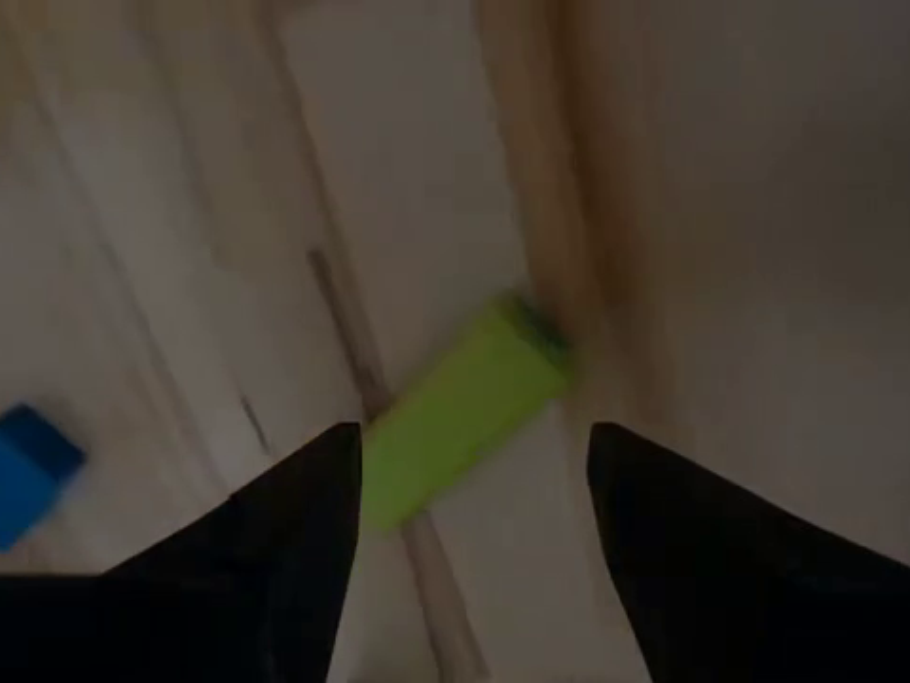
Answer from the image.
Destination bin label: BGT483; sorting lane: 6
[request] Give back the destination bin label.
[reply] BGT483
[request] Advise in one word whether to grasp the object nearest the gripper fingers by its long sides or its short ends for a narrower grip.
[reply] Sides
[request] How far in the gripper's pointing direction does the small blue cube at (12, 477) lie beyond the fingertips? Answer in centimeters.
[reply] 8.0 cm
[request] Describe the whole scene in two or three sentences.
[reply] A dimly lit wooden surface with visible grain fills the view, and a yellow-green block lies on it near the middle. Part of a blue block shows at the left edge. Two dark gripper fingers reach in from the bottom corners.
